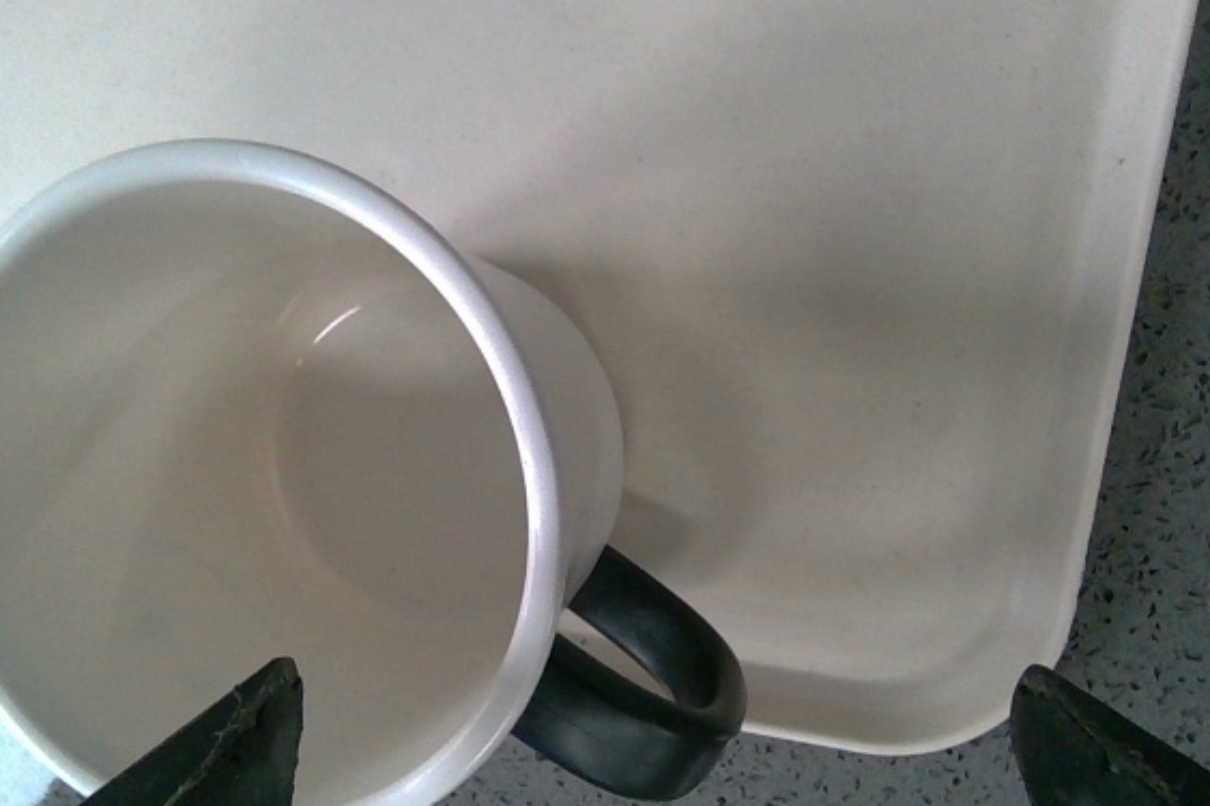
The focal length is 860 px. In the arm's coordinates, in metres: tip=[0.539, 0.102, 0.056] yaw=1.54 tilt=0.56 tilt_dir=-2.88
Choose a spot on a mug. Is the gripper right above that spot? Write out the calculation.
Mug: pixel (426, 495)
Where the gripper would land: (684, 620)
Error right in the image ~ -0.061 m
Error up in the image ~ 0.023 m
Image right, in the arm's axes = (cos(yaw), sin(yaw)) = (cos(1.54), sin(1.54)) = (0.031, 1.000)
Image up, in the arm's axes = (-sin(yaw), cos(yaw)) = (-1.000, 0.031)
Move = error right * image right + error up * image up = -0.061 * (0.031, 1.000) + 0.023 * (-1.000, 0.031) = (-0.025, -0.060) m
Target = tip + move = (0.539, 0.102) + (-0.025, -0.060) = (0.514, 0.042) m
Length of the move = sqrt((-0.025)**2 + (-0.060)**2) = 0.065 m
Lined up (within 0.02 m)? 0.065 >= 0.02, so no
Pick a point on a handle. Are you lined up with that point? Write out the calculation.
Handle: pixel (632, 742)
Where the gripper would land: (684, 620)
Error right in the image ~ -0.005 m
Error up in the image ~ -0.011 m
Image right, in the arm's axes = (cos(yaw), sin(yaw)) = (cos(1.54), sin(1.54)) = (0.031, 1.000)
Image up, in the arm's axes = (-sin(yaw), cos(yaw)) = (-1.000, 0.031)
Move = error right * image right + error up * image up = -0.005 * (0.031, 1.000) + (-0.011) * (-1.000, 0.031) = (0.011, -0.005) m
Target = tip + move = (0.539, 0.102) + (0.011, -0.005) = (0.550, 0.097) m
Length of the move = sqrt(0.011**2 + (-0.005)**2) = 0.012 m
Lined up (within 0.02 m)? 0.012 < 0.02, so yes
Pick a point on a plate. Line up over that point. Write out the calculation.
Plate: pixel (832, 207)
Where the gripper would land: (684, 620)
Error right in the image ~ 0.027 m
Error up in the image ~ 0.083 m
Image right, in the arm's axes = (cos(yaw), sin(yaw)) = (cos(1.54), sin(1.54)) = (0.031, 1.000)
Image up, in the arm's axes = (-sin(yaw), cos(yaw)) = (-1.000, 0.031)
Move = error right * image right + error up * image up = 0.027 * (0.031, 1.000) + 0.083 * (-1.000, 0.031) = (-0.082, 0.030) m
Target = tip + move = (0.539, 0.102) + (-0.082, 0.030) = (0.457, 0.132) m
Length of the move = sqrt((-0.082)**2 + 0.030**2) = 0.087 m
Lined up before the move (within 0.02 m)? 0.087 >= 0.02, so no
